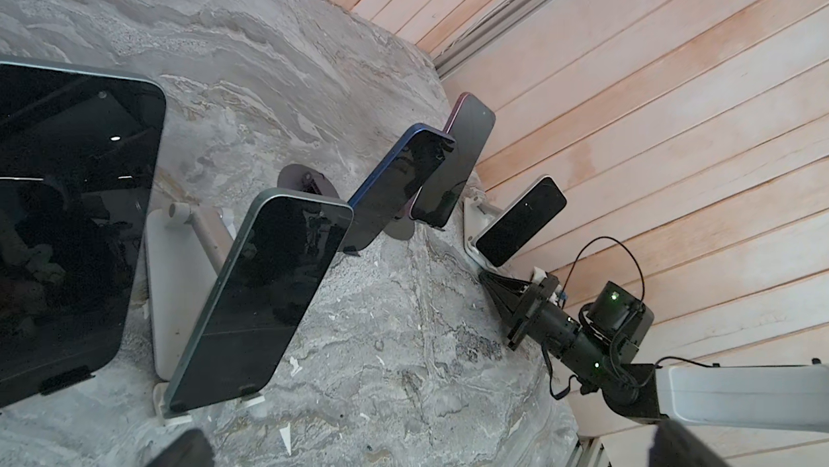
**Question:** In gripper-forward terms, how far away is the blue phone at x=414, y=158 from the tips? A rough figure will do. Don't use digits.
**Answer:** twenty-nine centimetres

**Question:** Find the left/right offset of the blue phone at x=414, y=158 relative to the tips of the gripper. A rough figure will do. Don't use digits.
**Answer:** one centimetre left

